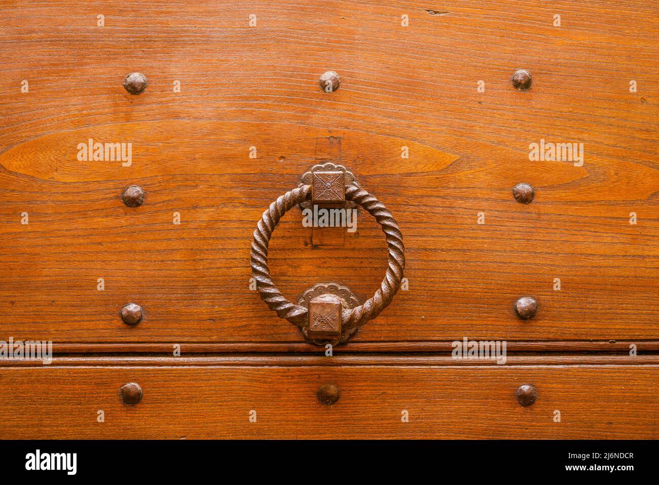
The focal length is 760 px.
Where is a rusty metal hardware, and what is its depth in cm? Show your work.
Position in the image: (327, 298)
Opposite edges: (327, 171), (328, 342)
Apparent size = sqrt((328 - 327)^2 + (342 - 171)^2) = 171 px
Real size: about 16.0 cm
Depth = focal length * real size / apparent size = 760 * 16.0 / 171 = 71.1 cm
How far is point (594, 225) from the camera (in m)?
0.771
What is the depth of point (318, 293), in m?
0.763
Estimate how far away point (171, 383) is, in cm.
77.9
